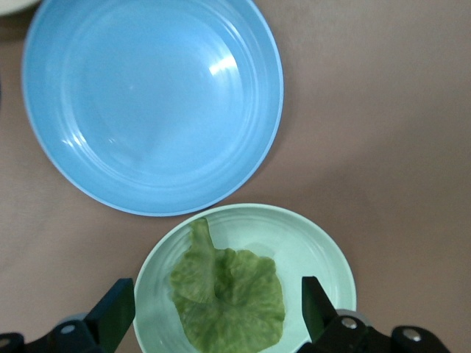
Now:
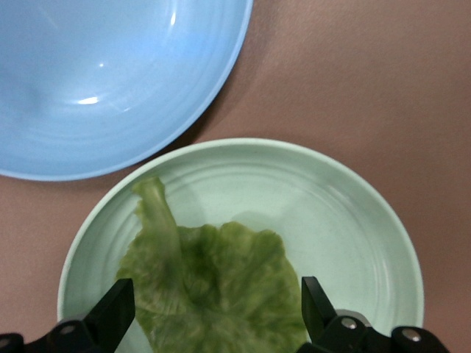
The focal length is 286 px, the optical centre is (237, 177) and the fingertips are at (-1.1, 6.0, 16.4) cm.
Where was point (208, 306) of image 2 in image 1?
[224, 299]
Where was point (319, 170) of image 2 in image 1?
[303, 225]
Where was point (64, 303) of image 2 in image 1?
[138, 289]
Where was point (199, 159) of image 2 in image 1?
[231, 210]
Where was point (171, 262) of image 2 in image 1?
[208, 269]
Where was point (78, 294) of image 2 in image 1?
[144, 284]
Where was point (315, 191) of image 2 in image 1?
[299, 235]
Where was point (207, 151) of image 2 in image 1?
[238, 208]
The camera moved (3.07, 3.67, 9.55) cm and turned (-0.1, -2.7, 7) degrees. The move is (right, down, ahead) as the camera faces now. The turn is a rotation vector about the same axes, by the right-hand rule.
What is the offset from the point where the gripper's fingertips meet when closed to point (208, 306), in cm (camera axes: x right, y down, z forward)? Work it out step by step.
In image 1: (224, 299)
Lens distortion: small
With the camera's turn undone = (224, 299) rotated by (0.1, 2.7, -7) degrees = (252, 298)
Shift in x = 252 - 208 = 44 px
Pixels from centre = 252 - 237 = 15 px
Depth = (focal length × move right - pixels from centre × move ahead) / shift = (286 × 3.07 - 15 × 9.55) / 44 = (878.02 - 143.25) / 44 = 734.77 / 44 = 16.7 cm
Right of the camera = (x - centre x) × depth / focal length = (208 - 237) × 16.7 / 286 = -1.7 cm
Down from the camera = (y - centre y) × depth / focal length = (306 - 177) × 16.7 / 286 = 7.5 cm
Offset = (right, down, depth) - fingertips = (-1.7, 7.5, 16.7) - (-1.1, 6.0, 16.4) = (-0.6, 1.5, 0.3) cm
Between the fingers? maybe
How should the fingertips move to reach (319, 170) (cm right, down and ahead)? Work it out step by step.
In image 1: (303, 225)
Lens distortion: small
With the camera's turn undone = (303, 225) rotated by (0.1, 2.7, -7) degrees = (323, 216)
Shift in y = 216 - 170 = 46 px
Pixels from centre = 216 - 177 = 39 px
Depth = (focal length × move down - pixels from centre × move ahead) / shift = (286 × 3.67 - 39 × 9.55) / 46 = (1049.62 - 372.45) / 46 = 677.17 / 46 = 14.7 cm
Right of the camera = (x - centre x) × depth / focal length = (319 - 237) × 14.7 / 286 = 4.2 cm
Down from the camera = (y - centre y) × depth / focal length = (170 - 177) × 14.7 / 286 = -0.4 cm
Offset = (right, down, depth) - fingertips = (4.2, -0.4, 14.7) - (-1.1, 6.0, 16.4) = (5.3, -6.4, -1.7) cm
Between the fingers? no
